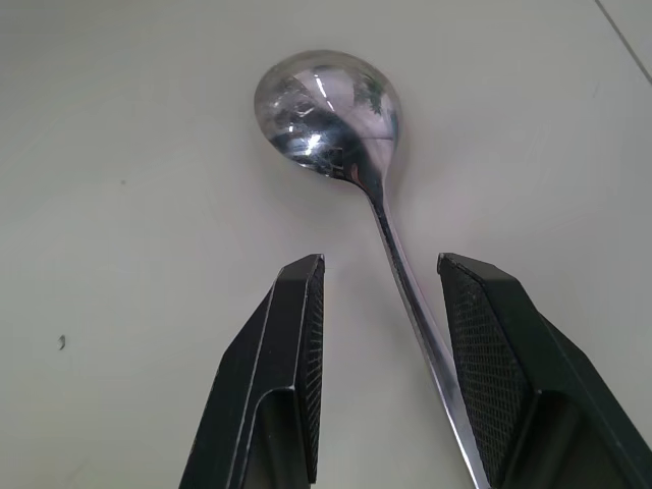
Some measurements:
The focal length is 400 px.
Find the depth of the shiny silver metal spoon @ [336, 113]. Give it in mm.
approx. 122 mm
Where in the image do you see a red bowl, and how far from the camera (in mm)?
I don't see a red bowl.
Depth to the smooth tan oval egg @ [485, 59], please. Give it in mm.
I can't find the smooth tan oval egg in this picture.
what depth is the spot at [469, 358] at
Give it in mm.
approx. 80 mm
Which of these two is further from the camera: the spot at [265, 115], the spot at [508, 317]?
the spot at [265, 115]
